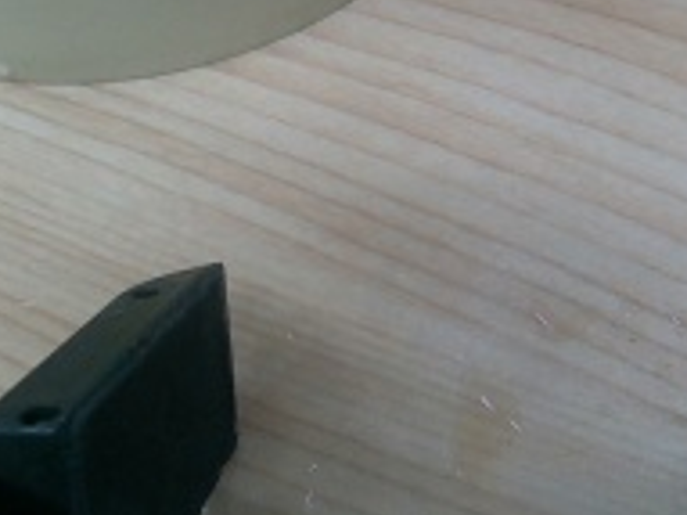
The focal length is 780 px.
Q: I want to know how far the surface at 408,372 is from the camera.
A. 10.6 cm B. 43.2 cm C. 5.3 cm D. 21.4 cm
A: A.
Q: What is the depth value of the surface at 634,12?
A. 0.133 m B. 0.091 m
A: A.
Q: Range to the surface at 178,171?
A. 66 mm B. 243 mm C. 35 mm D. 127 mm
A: D.
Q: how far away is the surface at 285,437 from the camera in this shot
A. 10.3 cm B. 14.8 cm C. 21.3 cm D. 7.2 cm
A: A.
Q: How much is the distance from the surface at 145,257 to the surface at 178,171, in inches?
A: 0.6 in
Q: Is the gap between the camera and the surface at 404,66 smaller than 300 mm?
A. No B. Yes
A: B.
